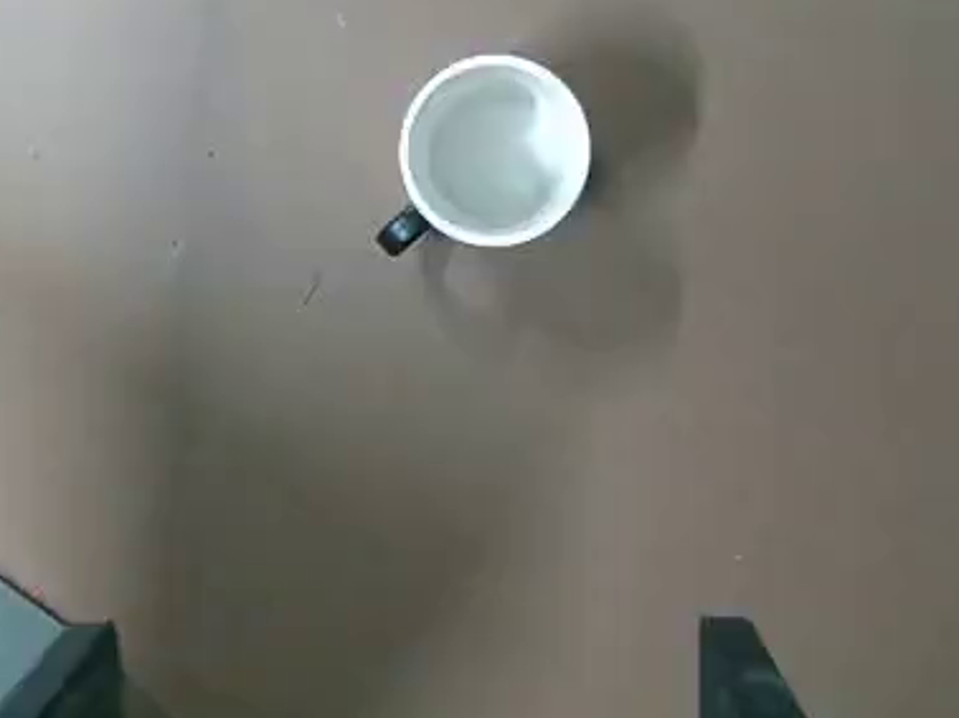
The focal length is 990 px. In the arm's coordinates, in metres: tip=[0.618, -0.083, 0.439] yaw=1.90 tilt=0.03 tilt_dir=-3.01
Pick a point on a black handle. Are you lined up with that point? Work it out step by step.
Black handle: pixel (409, 224)
Spot straight below the gripper: (456, 316)
Gap right in the image: about -0.023 m
Gap up in the image: about 0.056 m
Image right, in the arm's axes = (cos(yaw), sin(yaw)) = (cos(1.90), sin(1.90)) = (-0.323, 0.946)
Image up, in the arm's axes = (-sin(yaw), cos(yaw)) = (-0.946, -0.323)
Move = gap right * image right + gap up * image up = -0.023 * (-0.323, 0.946) + 0.056 * (-0.946, -0.323) = (-0.046, -0.040) m
Goal = tip + move = (0.618, -0.083) + (-0.046, -0.040) = (0.572, -0.123) m
Distance to move = sqrt((-0.046)^2 + (-0.040)^2) = 0.061 m
Lined up (within 0.02 m)? 0.061 >= 0.02, so no
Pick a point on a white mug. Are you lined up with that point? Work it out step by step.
White mug: pixel (495, 148)
Spot straight below the gripper: (456, 316)
Gap right in the image: about 0.024 m
Gap up in the image: about 0.098 m
Image right, in the arm's axes = (cos(yaw), sin(yaw)) = (cos(1.90), sin(1.90)) = (-0.323, 0.946)
Image up, in the arm's axes = (-sin(yaw), cos(yaw)) = (-0.946, -0.323)
Move = gap right * image right + gap up * image up = 0.024 * (-0.323, 0.946) + 0.098 * (-0.946, -0.323) = (-0.100, -0.009) m
Goal = tip + move = (0.618, -0.083) + (-0.100, -0.009) = (0.518, -0.092) m
Distance to move = sqrt((-0.100)^2 + (-0.009)^2) = 0.100 m
Lined up (within 0.02 m)? 0.100 >= 0.02, so no
